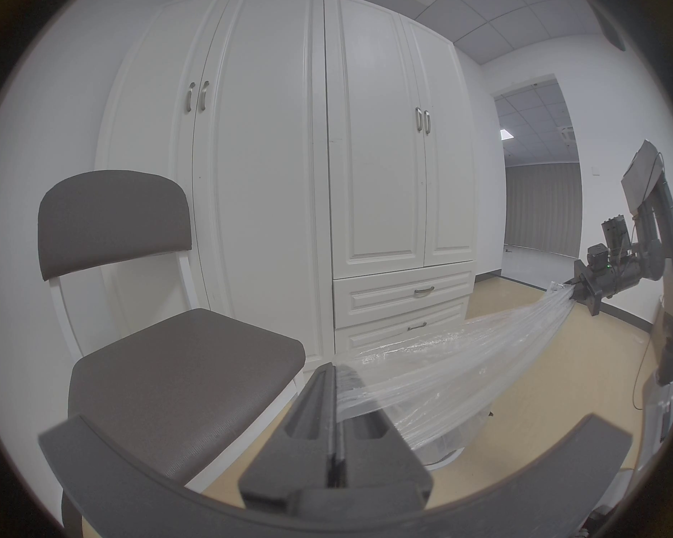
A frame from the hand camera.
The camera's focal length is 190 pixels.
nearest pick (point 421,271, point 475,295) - point 421,271
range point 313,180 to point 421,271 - 528mm
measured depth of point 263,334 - 318mm
